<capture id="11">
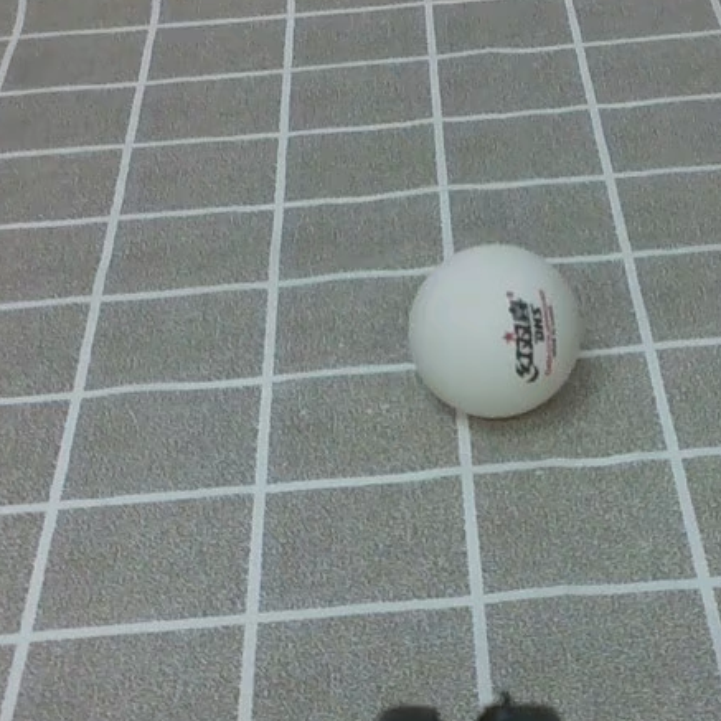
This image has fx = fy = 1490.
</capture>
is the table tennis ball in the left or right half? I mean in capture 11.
Right

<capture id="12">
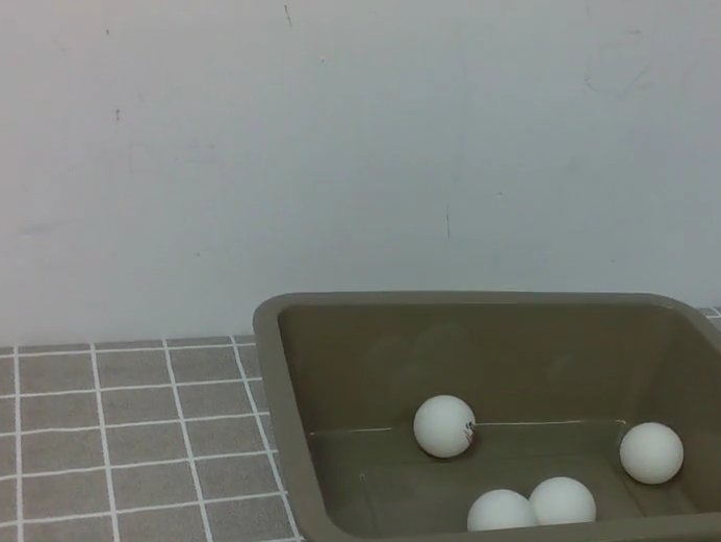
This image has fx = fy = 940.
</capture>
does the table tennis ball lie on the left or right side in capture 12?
Right

